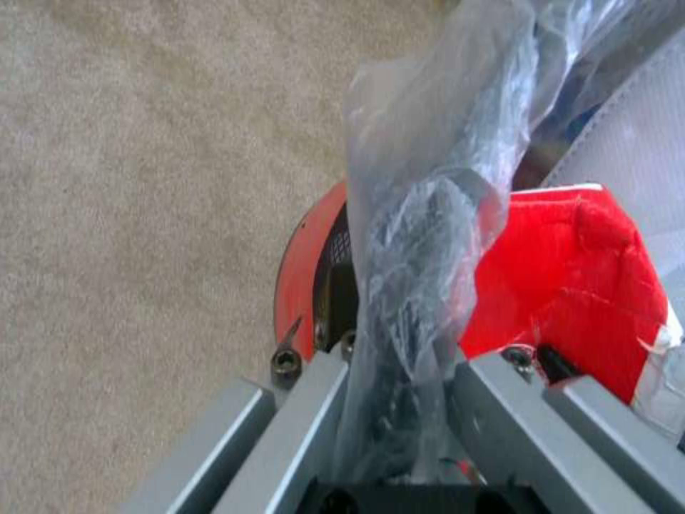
What is the Euclidean distance between the point at x=298, y=81 and the point at x=246, y=263? In centimetres, please.
Answer: 26.0 cm
what is distance of the point at x=227, y=243 to the camera
In centimetres, please.
Answer: 45.6 cm
distance camera the point at x=61, y=104
In centimetres, please.
Answer: 41.3 cm
